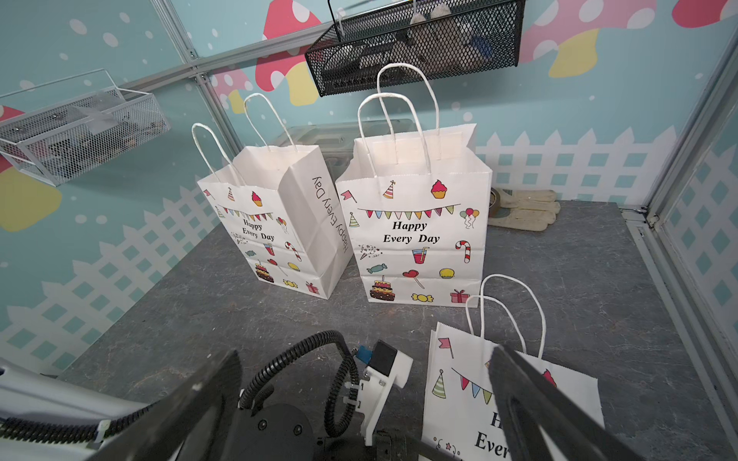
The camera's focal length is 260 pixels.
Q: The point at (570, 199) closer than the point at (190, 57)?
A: Yes.
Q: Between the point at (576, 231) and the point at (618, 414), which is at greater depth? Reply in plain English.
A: Between the point at (576, 231) and the point at (618, 414), the greater distance from the camera belongs to the point at (576, 231).
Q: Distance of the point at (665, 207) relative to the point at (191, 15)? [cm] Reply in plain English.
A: The Euclidean distance from the point at (191, 15) to the point at (665, 207) measures 125.8 cm.
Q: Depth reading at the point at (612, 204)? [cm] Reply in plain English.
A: Seen from the camera, the point at (612, 204) lies at a depth of 59.0 cm.
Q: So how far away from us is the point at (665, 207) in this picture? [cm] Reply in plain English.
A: The picture puts the point at (665, 207) at a depth of 53.4 cm.
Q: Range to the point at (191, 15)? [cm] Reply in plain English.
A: The point at (191, 15) sits 73.9 cm from the camera.
